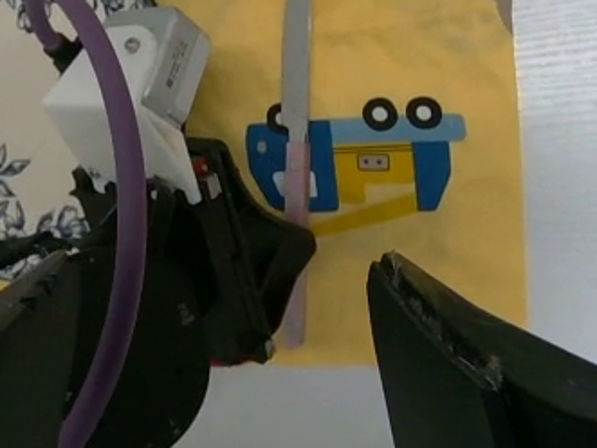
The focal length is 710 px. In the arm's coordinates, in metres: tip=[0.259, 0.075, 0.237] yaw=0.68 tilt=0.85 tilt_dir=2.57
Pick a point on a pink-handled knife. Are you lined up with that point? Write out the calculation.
Pink-handled knife: pixel (298, 13)
Going straight down, the gripper lands at: (380, 178)
Gap right in the picture ≈ -0.044 m
Gap up in the picture ≈ 0.090 m
Picture right, in the arm's axes = (cos(yaw), sin(yaw)) = (cos(0.68), sin(0.68)) = (0.778, 0.629)
Picture up, in the arm's axes = (-sin(yaw), cos(yaw)) = (-0.629, 0.778)
Move = gap right * picture right + gap up * picture up = -0.044 * (0.778, 0.629) + 0.090 * (-0.629, 0.778) = (-0.091, 0.042) m
Target = tip + move = (0.259, 0.075) + (-0.091, 0.042) = (0.168, 0.117) m
Length of the move = sqrt((-0.091)^2 + 0.042^2) = 0.100 m
Lined up (within 0.02 m)? 0.100 >= 0.02, so no
